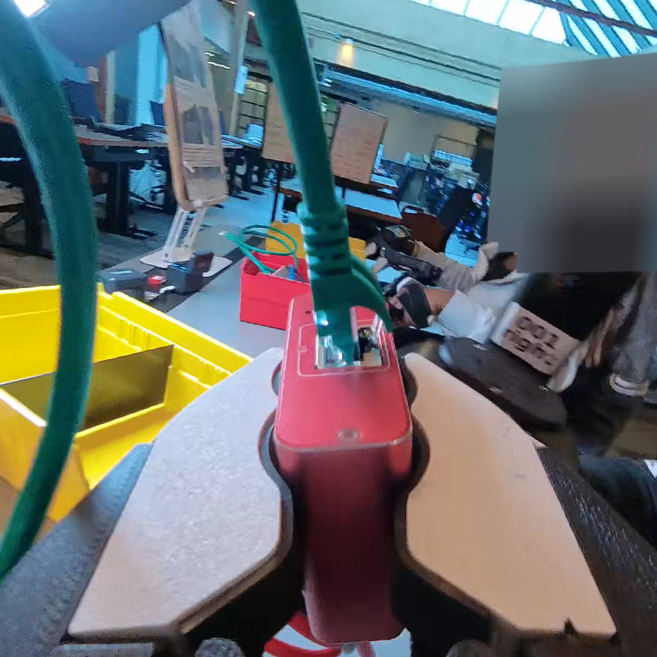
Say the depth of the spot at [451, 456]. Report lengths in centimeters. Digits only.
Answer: 8.8
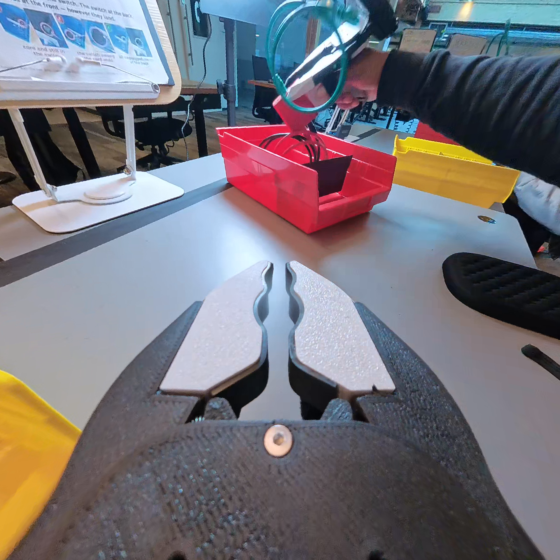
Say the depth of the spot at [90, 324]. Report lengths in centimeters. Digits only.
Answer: 22.9
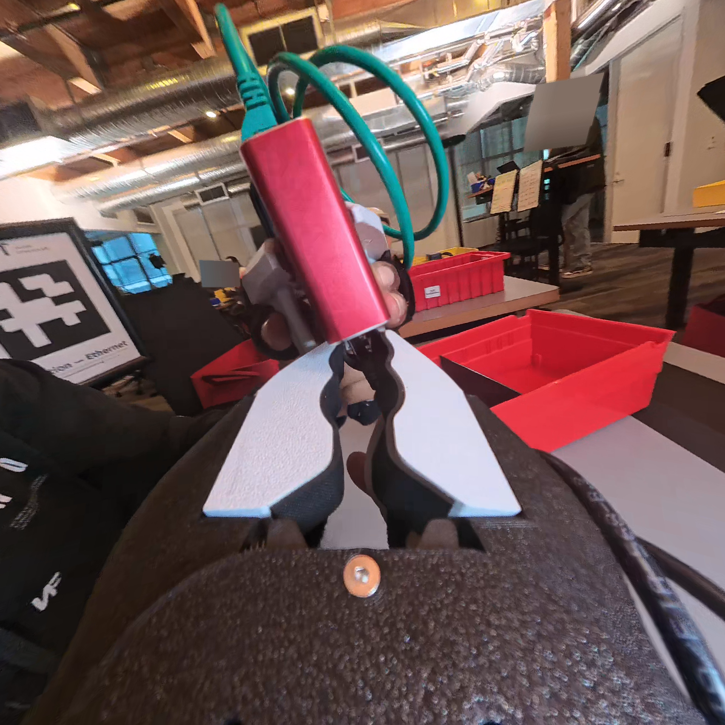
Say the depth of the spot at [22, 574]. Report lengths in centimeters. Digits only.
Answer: 23.7
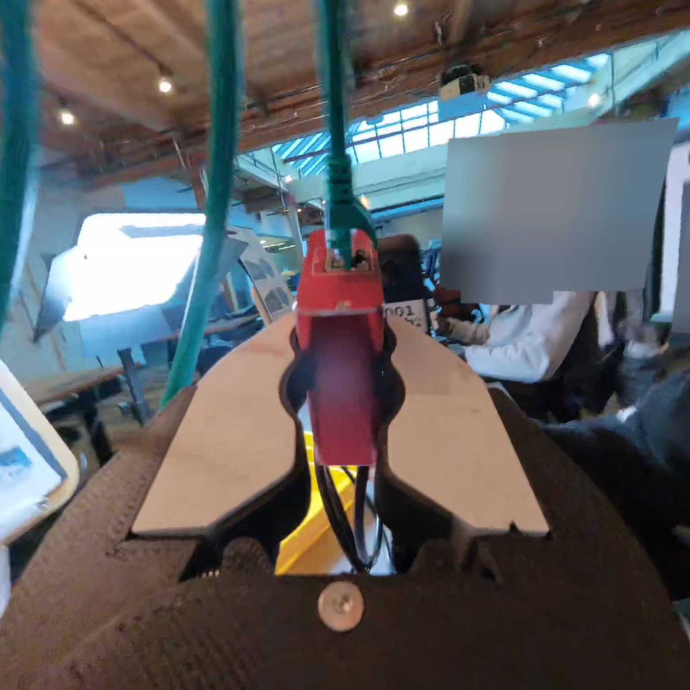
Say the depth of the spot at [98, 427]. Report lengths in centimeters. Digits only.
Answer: 230.3
